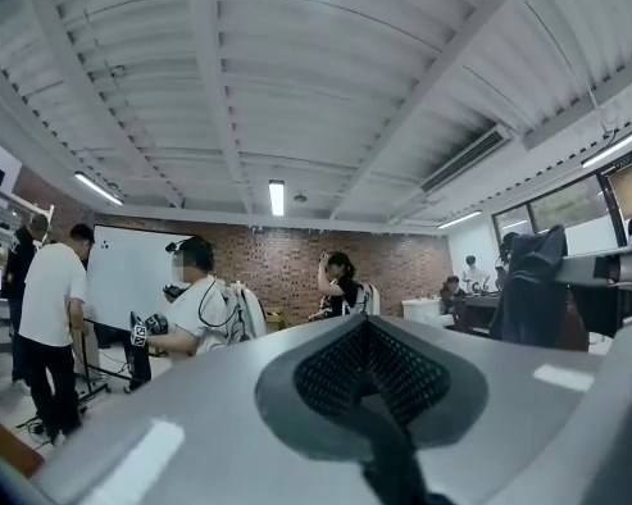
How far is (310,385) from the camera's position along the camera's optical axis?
72 millimetres

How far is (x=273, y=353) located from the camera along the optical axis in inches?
3.08

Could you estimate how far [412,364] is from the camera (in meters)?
0.071

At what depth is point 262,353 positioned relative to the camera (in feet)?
0.258

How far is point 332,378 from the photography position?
0.273 feet

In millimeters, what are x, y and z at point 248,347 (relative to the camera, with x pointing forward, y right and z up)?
(83, -30, -42)

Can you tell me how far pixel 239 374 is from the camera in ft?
0.214

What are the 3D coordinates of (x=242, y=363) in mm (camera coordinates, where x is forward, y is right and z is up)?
(72, -29, -43)

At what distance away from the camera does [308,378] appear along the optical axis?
2.82 inches

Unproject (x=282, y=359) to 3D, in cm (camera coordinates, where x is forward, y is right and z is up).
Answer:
(7.3, -1.4, -4.2)

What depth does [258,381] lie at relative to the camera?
2.43 inches

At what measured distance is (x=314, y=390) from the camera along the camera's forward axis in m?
0.074
